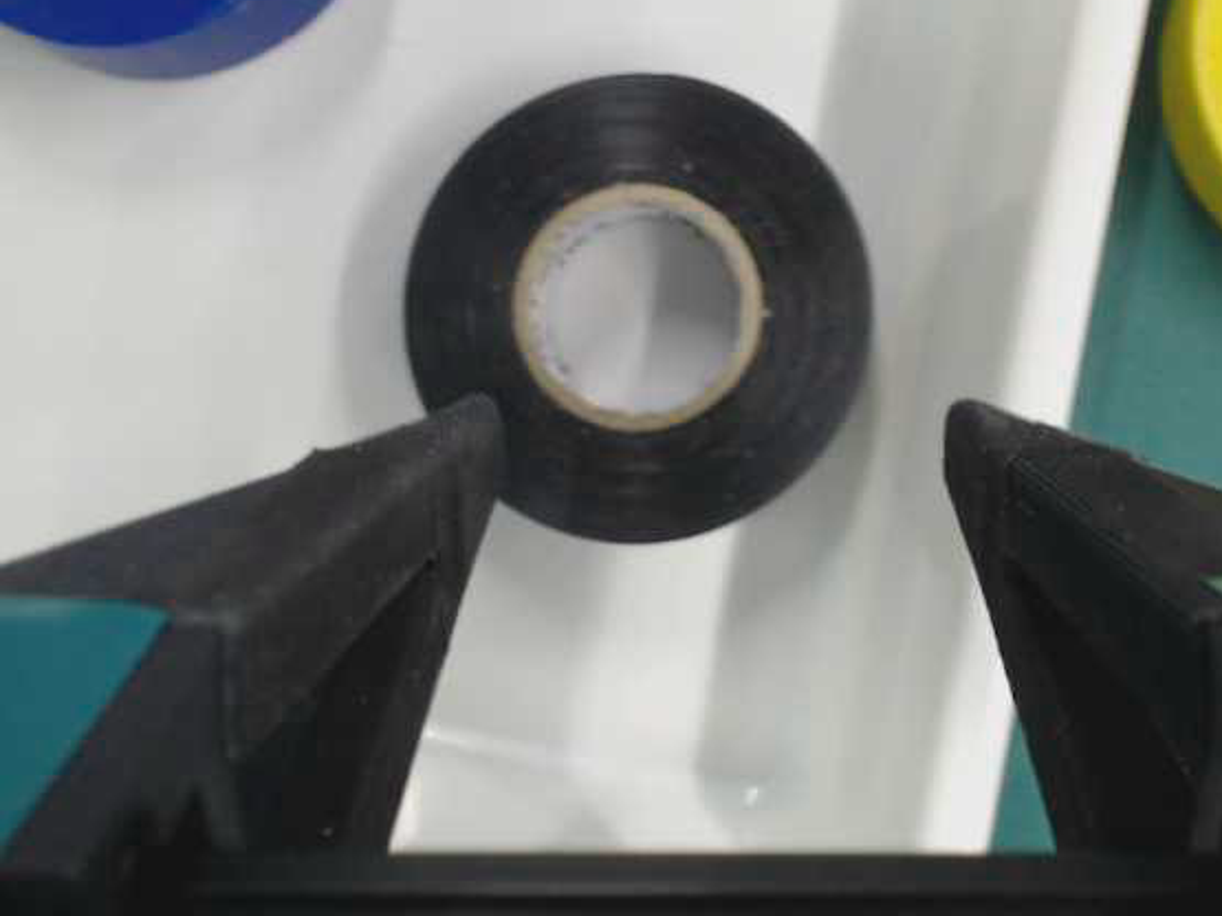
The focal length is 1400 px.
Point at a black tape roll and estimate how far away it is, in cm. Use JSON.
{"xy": [668, 135], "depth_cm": 20.4}
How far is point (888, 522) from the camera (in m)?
0.21
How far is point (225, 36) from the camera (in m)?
0.21
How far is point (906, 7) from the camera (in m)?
0.22
